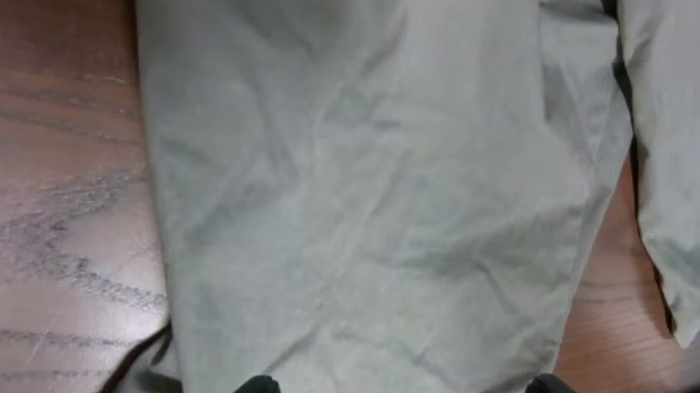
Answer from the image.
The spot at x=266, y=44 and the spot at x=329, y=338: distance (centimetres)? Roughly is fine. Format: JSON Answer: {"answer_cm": 14}
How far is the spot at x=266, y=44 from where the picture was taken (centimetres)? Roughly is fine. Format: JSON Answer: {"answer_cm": 20}
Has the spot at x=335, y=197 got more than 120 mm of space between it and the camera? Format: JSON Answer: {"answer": true}
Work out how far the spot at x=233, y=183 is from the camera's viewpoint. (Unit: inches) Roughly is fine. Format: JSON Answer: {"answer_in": 8}
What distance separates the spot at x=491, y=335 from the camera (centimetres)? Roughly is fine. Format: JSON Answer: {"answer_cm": 29}
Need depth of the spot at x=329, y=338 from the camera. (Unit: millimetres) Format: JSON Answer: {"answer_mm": 247}
